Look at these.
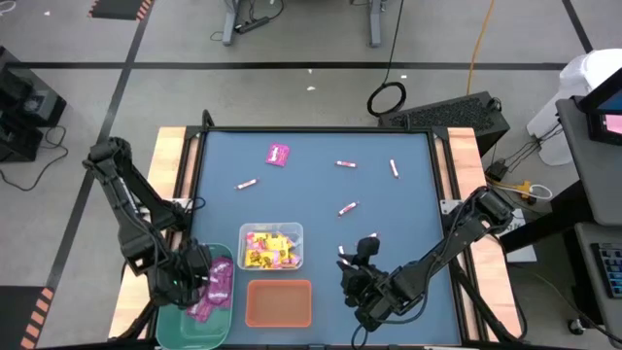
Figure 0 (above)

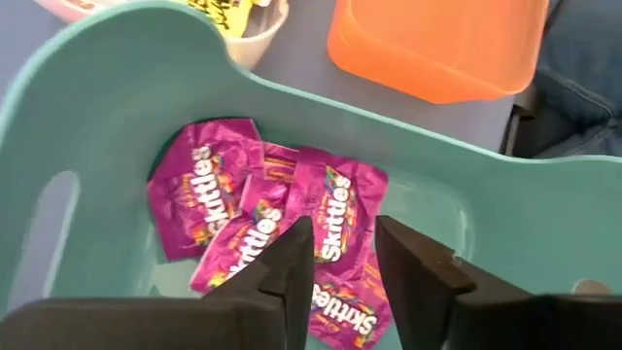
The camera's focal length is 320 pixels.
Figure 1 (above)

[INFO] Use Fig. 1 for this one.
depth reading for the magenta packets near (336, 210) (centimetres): 22.1
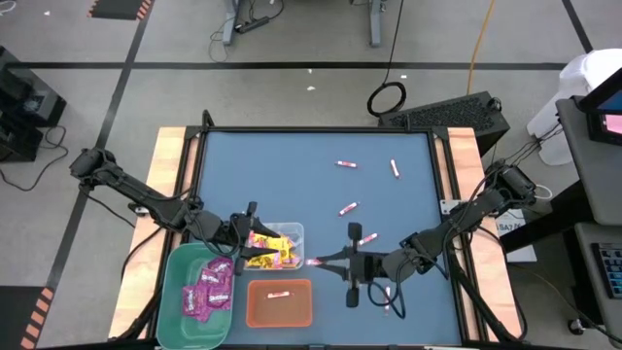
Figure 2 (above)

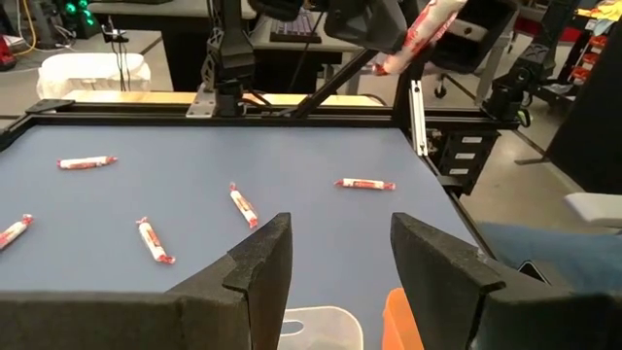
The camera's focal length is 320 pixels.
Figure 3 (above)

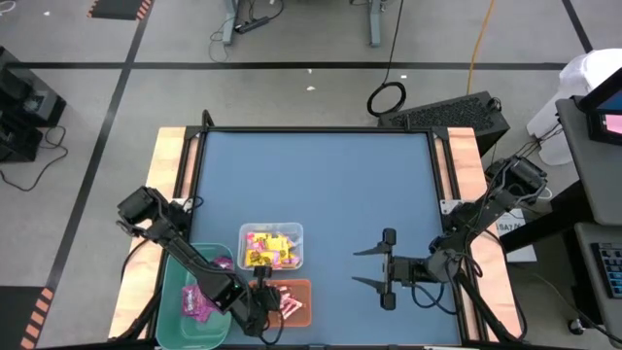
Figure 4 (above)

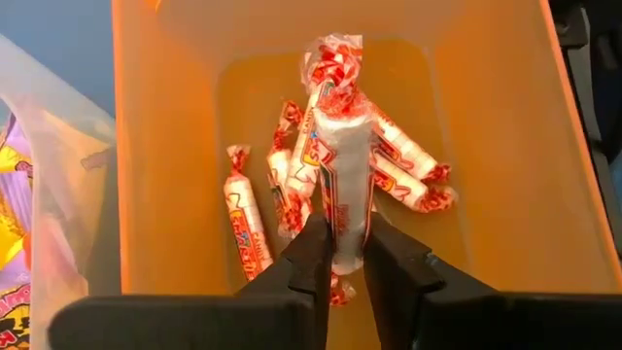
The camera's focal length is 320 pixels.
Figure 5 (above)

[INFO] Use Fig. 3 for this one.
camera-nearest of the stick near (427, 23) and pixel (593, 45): stick near (427, 23)
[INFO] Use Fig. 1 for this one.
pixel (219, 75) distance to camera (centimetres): 15.0
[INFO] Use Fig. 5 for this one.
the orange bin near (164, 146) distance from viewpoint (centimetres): 10.7
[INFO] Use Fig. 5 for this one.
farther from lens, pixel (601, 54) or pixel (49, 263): pixel (601, 54)
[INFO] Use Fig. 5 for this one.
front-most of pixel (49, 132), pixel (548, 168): pixel (548, 168)
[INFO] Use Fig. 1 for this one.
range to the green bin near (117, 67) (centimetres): 11.0
